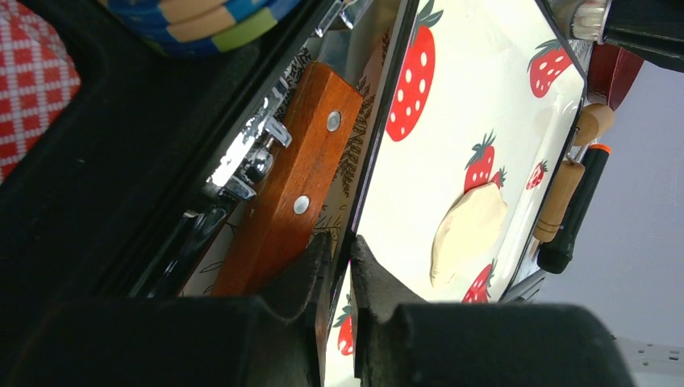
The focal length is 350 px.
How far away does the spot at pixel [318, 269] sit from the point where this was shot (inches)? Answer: roughly 3.9 in
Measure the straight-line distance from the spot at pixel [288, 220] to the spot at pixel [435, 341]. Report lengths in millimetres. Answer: roughly 86 mm
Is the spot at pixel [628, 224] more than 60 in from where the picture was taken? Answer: no
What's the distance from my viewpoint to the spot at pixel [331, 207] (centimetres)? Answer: roughly 13.8 cm
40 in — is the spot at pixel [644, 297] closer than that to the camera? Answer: yes
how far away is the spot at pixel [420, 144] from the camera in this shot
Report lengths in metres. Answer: roughly 0.184 m
